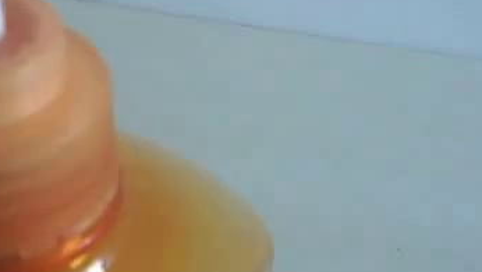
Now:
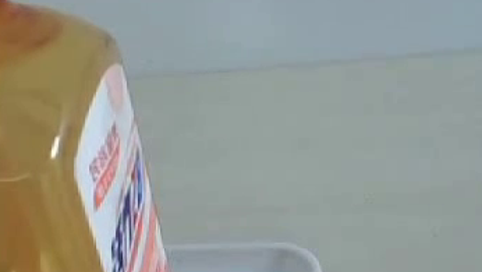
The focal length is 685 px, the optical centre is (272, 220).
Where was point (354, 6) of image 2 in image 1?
out of view
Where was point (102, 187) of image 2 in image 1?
out of view
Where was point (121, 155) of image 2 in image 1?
out of view
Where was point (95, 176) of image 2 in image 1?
out of view
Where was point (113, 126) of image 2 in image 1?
out of view
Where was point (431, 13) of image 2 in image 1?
out of view
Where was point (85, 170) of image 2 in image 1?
out of view
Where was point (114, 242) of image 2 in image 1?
out of view
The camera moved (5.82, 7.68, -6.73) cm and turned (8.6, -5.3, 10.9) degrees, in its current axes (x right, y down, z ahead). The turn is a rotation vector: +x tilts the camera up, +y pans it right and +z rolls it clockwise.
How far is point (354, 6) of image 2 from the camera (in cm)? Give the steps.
In image 1: out of view, so can't triangulate
Depth by eye ~ 61.5 cm
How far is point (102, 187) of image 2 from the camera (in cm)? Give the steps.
In image 1: out of view, so can't triangulate
Depth by eye ~ 19.1 cm
